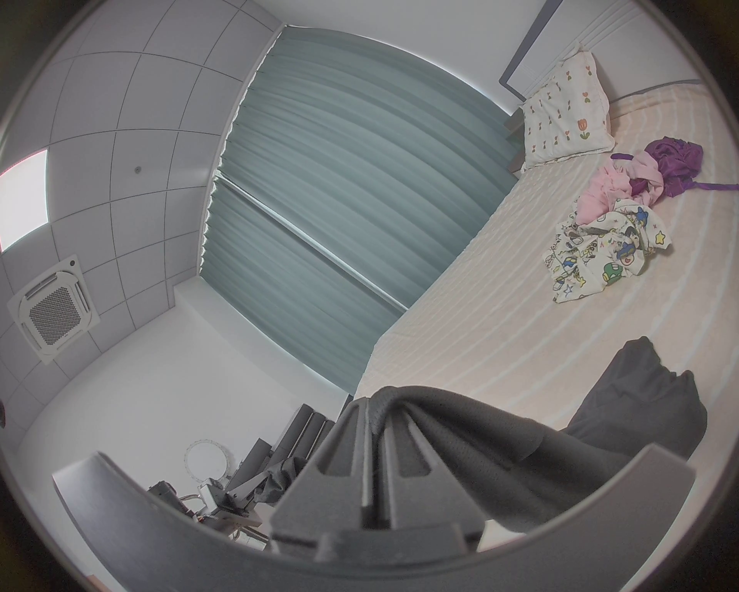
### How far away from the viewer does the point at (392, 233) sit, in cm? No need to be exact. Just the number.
157

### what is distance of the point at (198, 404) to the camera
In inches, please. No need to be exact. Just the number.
65

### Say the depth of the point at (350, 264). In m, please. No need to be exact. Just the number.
1.79

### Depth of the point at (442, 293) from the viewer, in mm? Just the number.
1049

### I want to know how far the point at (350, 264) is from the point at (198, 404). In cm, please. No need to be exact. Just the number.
233

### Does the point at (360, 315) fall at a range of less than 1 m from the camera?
No.

